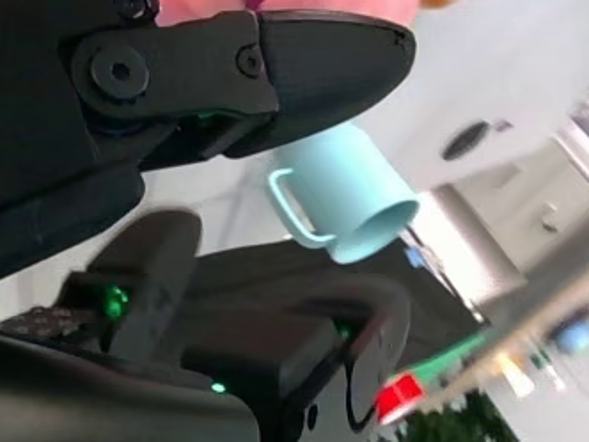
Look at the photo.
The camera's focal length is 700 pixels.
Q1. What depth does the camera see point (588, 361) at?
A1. It's roughly 231.7 centimeters from the lens.

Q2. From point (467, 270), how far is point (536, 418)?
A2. Close to 77.6 centimeters.

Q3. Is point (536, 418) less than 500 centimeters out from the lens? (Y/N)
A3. Y

